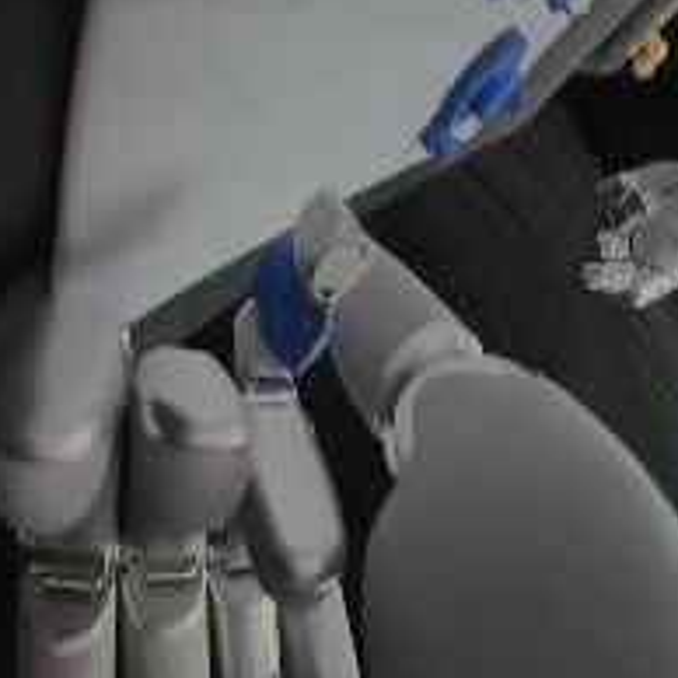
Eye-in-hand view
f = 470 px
> Need depth of the spot at pixel <309, 103> from the camera. Tell me briefly.
About 0.144 metres from the camera.
> Between the spot at pixel <141, 134> and the spot at pixel <225, 295>, how much farther out is the latter? Answer in a sentence.
The gap is 0.163 metres.
> If I'm looking through this camera, how far away is the spot at pixel <463, 274>? Tell me briefly.
1.198 metres or so.
> Pick the farther one: the spot at pixel <518, 26> or the spot at pixel <456, 228>. Answer in a sentence.
I'd go with the spot at pixel <456, 228>.
> depth of the spot at pixel <669, 347>
Tell me briefly.
Roughly 2.000 metres.
> How long would a straight line from the spot at pixel <463, 274> to the spot at pixel <456, 228> be? Tell me briefly.
Estimated: 0.121 metres.
